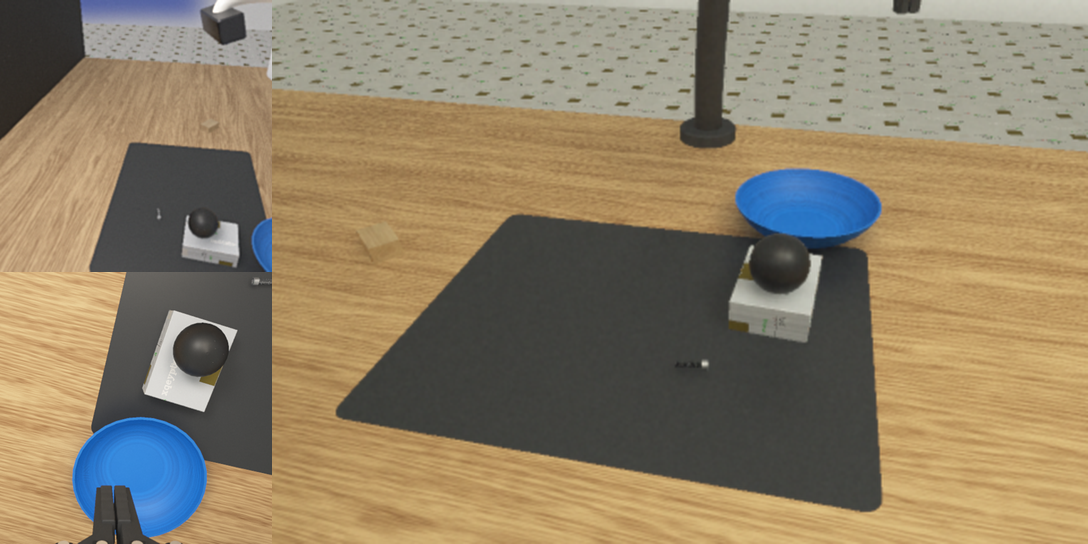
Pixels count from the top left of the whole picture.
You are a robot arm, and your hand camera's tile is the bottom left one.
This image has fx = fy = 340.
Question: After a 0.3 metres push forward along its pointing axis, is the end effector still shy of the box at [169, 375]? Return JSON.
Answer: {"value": false}

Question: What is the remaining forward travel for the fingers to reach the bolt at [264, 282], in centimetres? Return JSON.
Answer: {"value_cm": 25.8}

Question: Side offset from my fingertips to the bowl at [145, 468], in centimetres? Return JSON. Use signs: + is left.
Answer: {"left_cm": -6.0}

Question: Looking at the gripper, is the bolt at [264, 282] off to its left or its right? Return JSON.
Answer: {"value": "right"}

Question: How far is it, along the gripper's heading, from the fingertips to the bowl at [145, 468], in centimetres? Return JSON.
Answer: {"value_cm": 26.2}

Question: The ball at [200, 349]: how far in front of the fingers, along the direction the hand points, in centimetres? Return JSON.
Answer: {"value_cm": 17.7}

